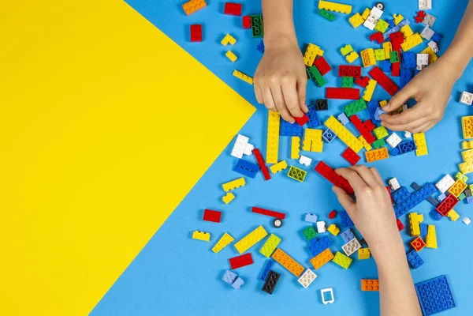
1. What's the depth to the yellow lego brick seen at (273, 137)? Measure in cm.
It's 88.5 centimeters away.
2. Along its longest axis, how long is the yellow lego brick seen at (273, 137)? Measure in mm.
64 millimeters end to end.
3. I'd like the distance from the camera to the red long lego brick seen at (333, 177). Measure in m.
It's 0.885 meters away.
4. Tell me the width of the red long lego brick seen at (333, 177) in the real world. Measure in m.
Somewhere near 0.014 meters.
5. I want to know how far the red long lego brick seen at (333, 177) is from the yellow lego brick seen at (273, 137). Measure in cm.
It's about 9.2 centimeters.
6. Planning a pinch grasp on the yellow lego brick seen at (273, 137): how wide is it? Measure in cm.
1.4 centimeters, roughly.
